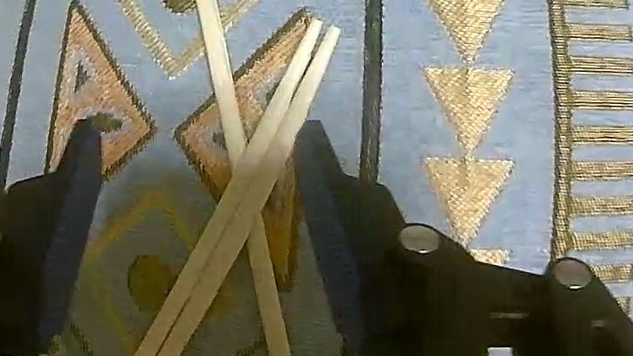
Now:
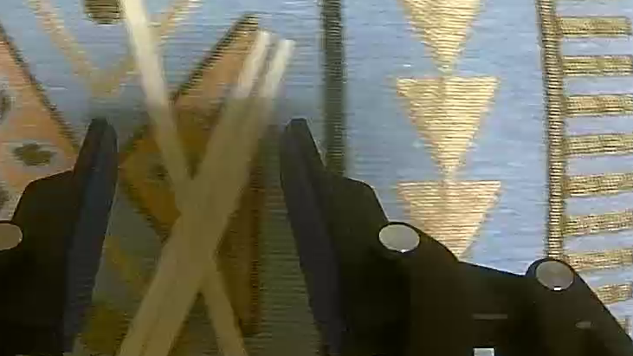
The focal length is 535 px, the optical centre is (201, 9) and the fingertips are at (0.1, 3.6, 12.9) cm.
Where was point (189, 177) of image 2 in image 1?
[244, 144]
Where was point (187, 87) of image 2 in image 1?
[247, 68]
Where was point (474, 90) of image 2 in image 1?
[492, 80]
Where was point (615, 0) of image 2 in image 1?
[618, 10]
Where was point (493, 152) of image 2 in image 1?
[506, 135]
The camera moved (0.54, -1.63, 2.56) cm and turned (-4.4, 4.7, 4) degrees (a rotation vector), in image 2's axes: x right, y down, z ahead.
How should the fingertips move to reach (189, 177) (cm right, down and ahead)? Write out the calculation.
In image 1: (244, 144)
Lens distortion: small
Corrected for the turn = (244, 144) rotated by (4.4, -4.7, -4) degrees = (207, 99)
Disparity in y = 99 − 177 = -78 px
Pixels from centre = 99 − 9 = 90 px
Depth = (focal length × move down − pixels from centre × move ahead) ÷ disparity = (535 × (-1.63) − 90 × 2.56) ÷ (-78) = (-872.05 − 230.4) ÷ (-78) = -1102.45 ÷ (-78) = 14.1 cm
Right of the camera ≈ -0.3 cm
Down from the camera ≈ 4.6 cm
From the fingertips = (right, down, depth) − fingertips = (-0.3, 4.6, 14.1) − (0.1, 3.6, 12.9) = (-0.4, 1.0, 1.2) cm
Between the fingers? maybe
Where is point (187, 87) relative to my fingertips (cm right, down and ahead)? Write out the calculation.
In image 1: (247, 68)
Lens distortion: small
Corrected for the turn = (247, 68) rotated by (4.4, -4.7, -4) degrees = (205, 25)
Disparity in y = 25 − 87 = -62 px
Pixels from centre = 25 − 9 = 16 px
Depth = (focal length × move down − pixels from centre × move ahead) ÷ disparity = (535 × (-1.63) − 16 × 2.56) ÷ (-62) = (-872.05 − 40.96) ÷ (-62) = -913.01 ÷ (-62) = 14.7 cm
Right of the camera = (x − centre x) × depth ÷ focal length = (187 − 201) × 14.7 ÷ 535 = -0.4 cm
Down from the camera = (y − centre y) × depth ÷ focal length = (87 − 9) × 14.7 ÷ 535 = 2.1 cm
From the fingertips = (right, down, depth) − fingertips = (-0.4, 2.1, 14.7) − (0.1, 3.6, 12.9) = (-0.5, -1.5, 1.8) cm
Between the fingers? no
